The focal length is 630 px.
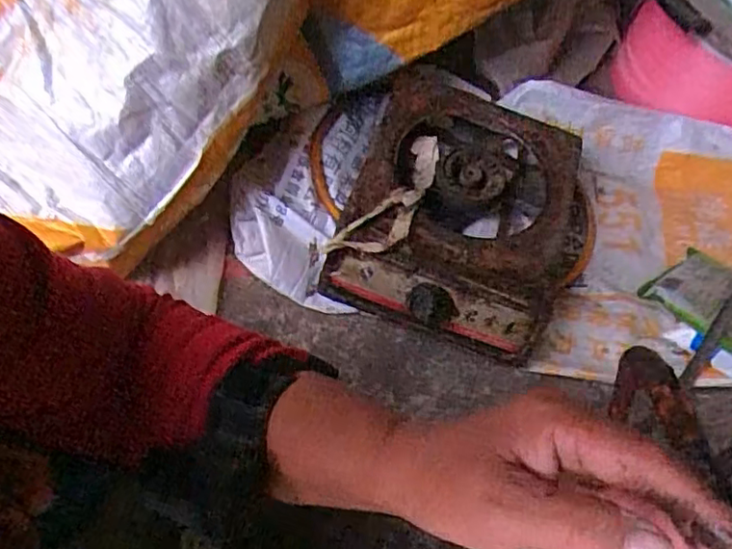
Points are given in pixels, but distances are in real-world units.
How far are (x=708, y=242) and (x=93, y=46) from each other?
0.93m

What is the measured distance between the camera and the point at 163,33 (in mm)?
666

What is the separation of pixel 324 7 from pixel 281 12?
0.196ft

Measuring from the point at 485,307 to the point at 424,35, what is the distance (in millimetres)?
436

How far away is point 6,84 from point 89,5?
129 mm

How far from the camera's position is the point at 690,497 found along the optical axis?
206mm

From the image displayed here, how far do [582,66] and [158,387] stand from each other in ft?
4.63

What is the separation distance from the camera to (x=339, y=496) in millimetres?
298

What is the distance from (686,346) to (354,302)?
0.47 metres

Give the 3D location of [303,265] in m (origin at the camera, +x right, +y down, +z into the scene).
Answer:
(-0.086, -0.013, 0.866)

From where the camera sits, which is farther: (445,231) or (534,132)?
(534,132)

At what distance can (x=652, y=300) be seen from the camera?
0.92m

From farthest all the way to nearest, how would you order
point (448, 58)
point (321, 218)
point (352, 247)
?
1. point (448, 58)
2. point (321, 218)
3. point (352, 247)

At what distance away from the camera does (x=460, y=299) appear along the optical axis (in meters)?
0.80

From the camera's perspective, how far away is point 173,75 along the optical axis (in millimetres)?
681

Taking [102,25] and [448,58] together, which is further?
[448,58]

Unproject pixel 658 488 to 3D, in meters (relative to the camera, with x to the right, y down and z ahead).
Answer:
(0.098, 0.072, 0.212)

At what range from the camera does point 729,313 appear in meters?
0.88

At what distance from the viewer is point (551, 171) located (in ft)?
3.31

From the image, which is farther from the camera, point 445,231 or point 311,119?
point 311,119

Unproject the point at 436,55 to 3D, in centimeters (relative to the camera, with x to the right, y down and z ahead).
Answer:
(11.3, -35.1, 100.8)

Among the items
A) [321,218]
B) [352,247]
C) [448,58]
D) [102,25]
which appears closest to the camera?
[102,25]

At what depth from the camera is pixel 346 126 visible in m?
0.96
